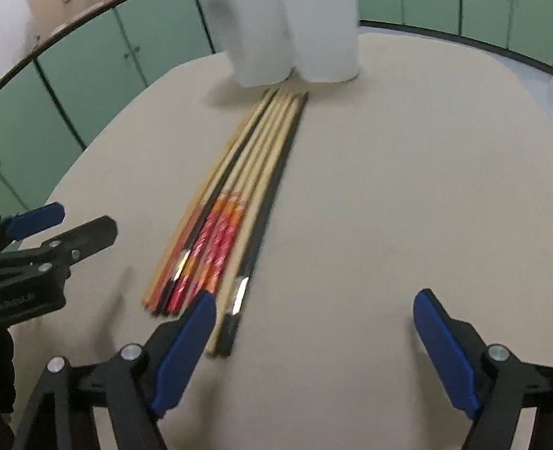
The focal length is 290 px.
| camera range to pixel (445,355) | 0.08 metres. |
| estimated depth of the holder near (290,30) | 0.24 metres. |
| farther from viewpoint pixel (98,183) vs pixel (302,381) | Pixel (98,183). |
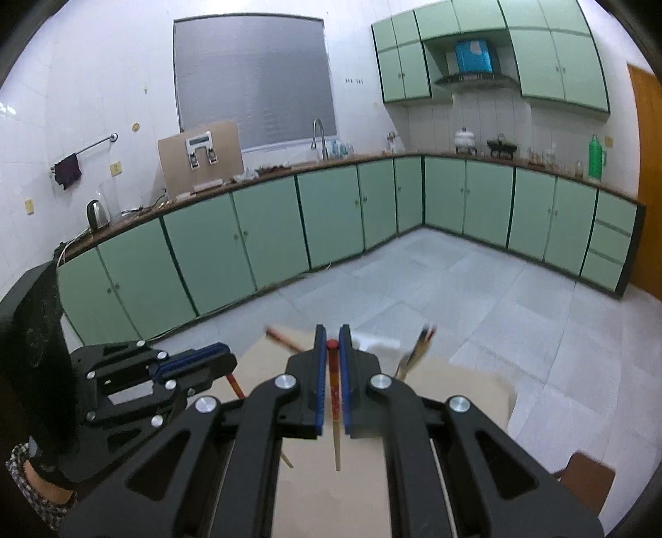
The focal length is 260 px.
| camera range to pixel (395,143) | 2.60 metres. |
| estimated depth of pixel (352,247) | 2.01 metres. |
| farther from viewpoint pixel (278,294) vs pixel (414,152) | Pixel (414,152). |
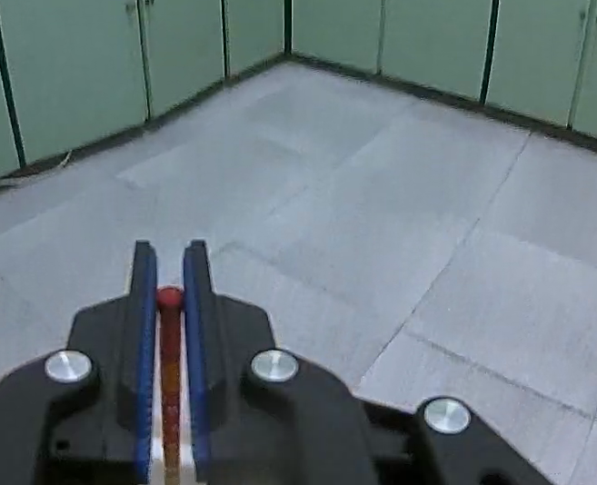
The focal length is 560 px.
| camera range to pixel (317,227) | 1.49 metres. |
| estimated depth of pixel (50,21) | 1.39 metres. |
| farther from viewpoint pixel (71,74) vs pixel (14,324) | Pixel (71,74). |
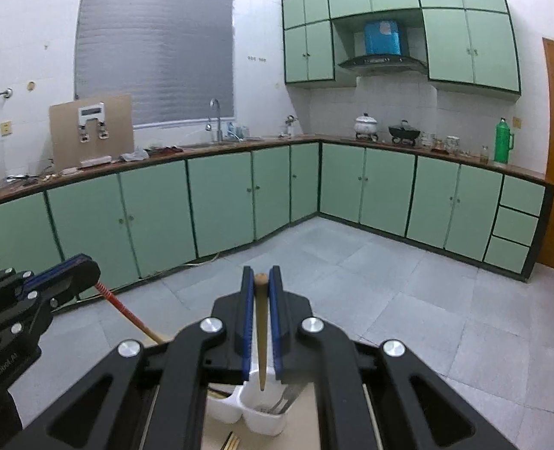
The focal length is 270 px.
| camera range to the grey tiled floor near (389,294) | 1.46 metres. |
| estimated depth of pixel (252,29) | 2.08 metres. |
